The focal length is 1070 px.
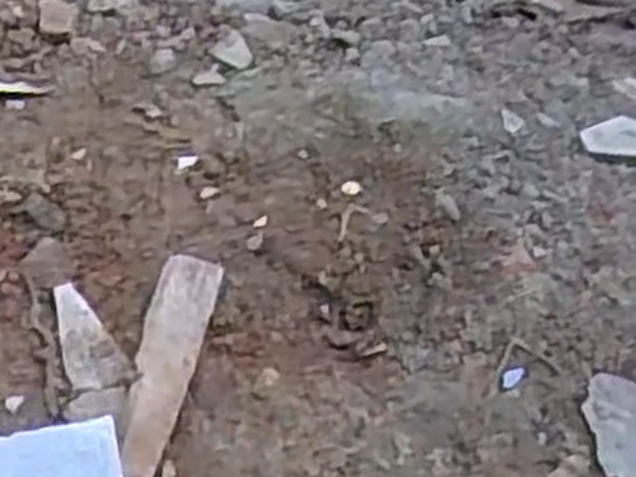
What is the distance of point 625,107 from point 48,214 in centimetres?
44.1

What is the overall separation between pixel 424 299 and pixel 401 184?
0.093 meters

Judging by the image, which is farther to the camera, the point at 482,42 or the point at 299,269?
the point at 482,42

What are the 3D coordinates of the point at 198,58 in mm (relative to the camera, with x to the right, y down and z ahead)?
(-91, -137, 812)

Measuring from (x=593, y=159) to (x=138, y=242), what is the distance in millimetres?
329

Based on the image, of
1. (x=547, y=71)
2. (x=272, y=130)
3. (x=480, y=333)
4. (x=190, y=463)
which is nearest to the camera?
(x=190, y=463)

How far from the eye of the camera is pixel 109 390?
62.3cm

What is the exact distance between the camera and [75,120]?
0.748 metres

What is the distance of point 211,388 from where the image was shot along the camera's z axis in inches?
25.02

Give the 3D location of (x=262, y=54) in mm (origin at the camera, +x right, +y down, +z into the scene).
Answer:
(-43, -141, 823)

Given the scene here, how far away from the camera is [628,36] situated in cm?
89.2

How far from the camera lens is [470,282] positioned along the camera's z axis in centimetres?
70.0

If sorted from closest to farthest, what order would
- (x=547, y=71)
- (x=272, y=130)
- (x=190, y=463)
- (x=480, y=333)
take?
(x=190, y=463)
(x=480, y=333)
(x=272, y=130)
(x=547, y=71)

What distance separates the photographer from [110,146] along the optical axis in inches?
28.80

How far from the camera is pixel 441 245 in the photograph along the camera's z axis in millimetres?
713

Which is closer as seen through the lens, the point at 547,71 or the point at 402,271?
the point at 402,271

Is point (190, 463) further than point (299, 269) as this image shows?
No

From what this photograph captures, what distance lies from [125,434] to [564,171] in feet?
1.200

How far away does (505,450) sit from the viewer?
0.642 metres

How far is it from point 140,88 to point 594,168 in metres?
0.330

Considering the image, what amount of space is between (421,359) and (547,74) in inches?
11.64

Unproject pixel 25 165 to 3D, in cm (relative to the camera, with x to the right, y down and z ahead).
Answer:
(-19.9, -5.0, 71.8)

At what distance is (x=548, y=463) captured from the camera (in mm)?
641
